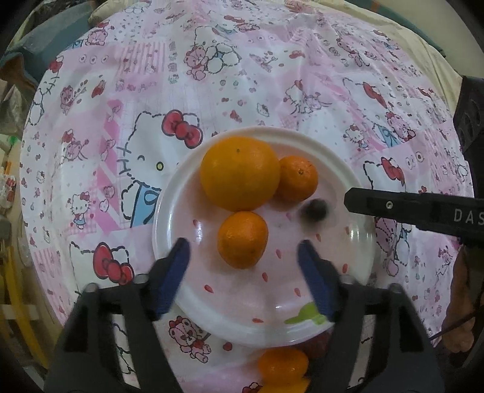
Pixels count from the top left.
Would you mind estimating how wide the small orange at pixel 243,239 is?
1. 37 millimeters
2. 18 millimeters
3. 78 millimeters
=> 1.
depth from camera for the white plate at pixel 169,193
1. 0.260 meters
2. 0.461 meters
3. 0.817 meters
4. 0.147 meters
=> 4.
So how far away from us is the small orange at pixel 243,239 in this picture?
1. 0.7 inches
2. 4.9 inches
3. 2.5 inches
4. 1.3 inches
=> 2.
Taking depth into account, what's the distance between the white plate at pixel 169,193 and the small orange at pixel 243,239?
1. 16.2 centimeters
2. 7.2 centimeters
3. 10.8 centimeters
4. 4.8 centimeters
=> 2.
